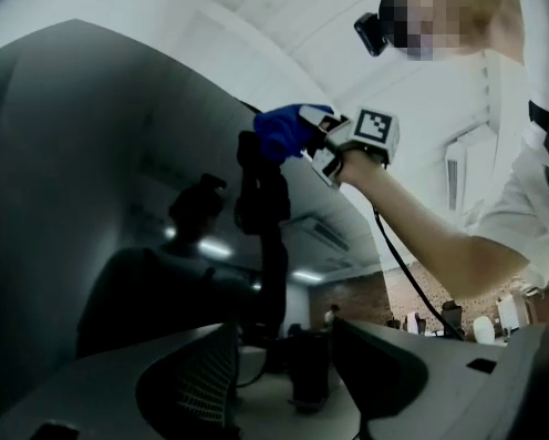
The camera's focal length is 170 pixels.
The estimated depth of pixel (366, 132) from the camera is 0.212 metres.
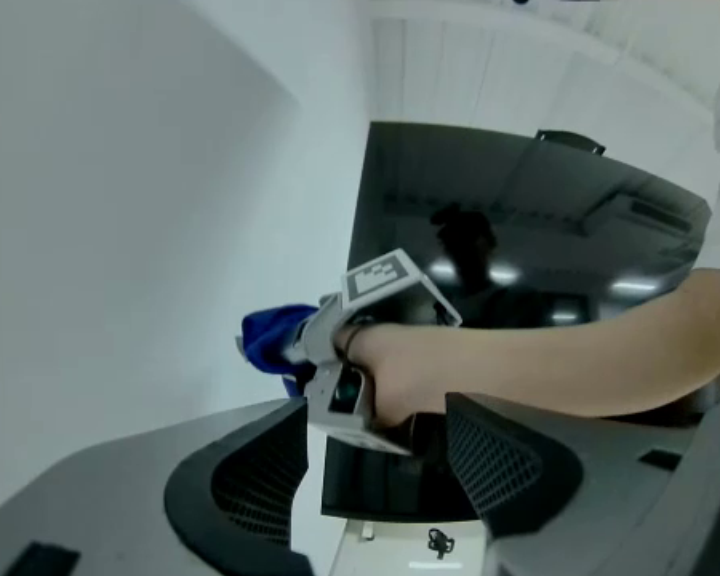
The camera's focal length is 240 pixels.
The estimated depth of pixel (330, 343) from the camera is 0.175 metres.
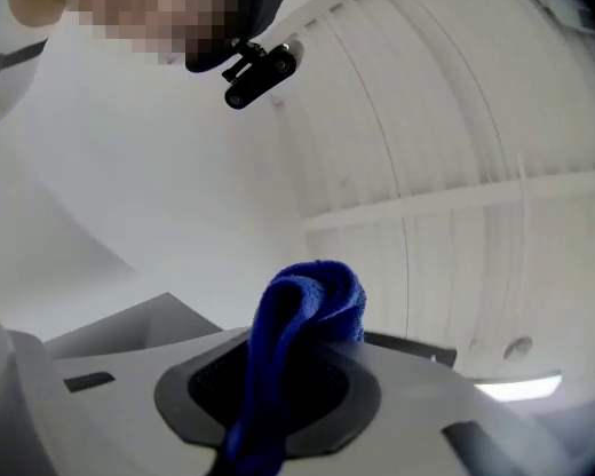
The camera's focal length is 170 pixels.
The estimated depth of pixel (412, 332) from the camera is 1.253 metres.
